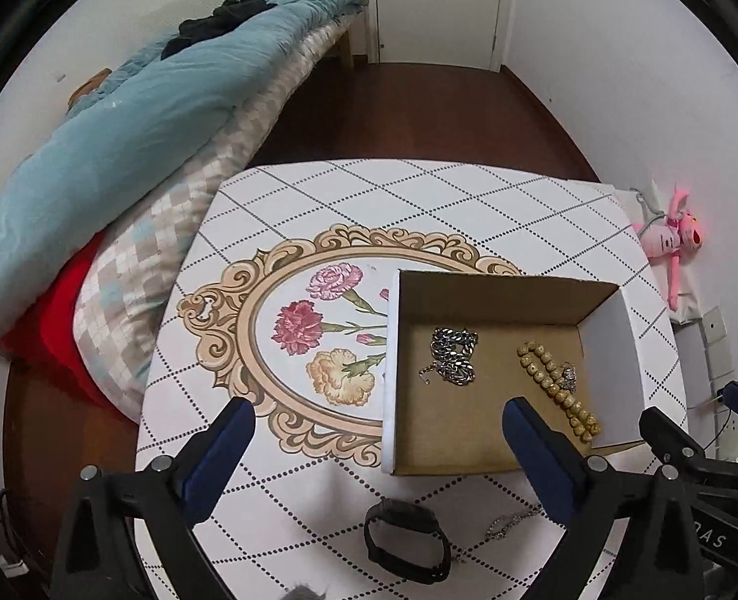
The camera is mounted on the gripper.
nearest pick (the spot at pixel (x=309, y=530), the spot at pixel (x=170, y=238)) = The spot at pixel (x=309, y=530).
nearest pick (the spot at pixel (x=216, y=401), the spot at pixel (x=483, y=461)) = The spot at pixel (x=483, y=461).
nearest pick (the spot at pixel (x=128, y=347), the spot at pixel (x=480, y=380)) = The spot at pixel (x=480, y=380).
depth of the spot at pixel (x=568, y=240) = 28.0 cm.
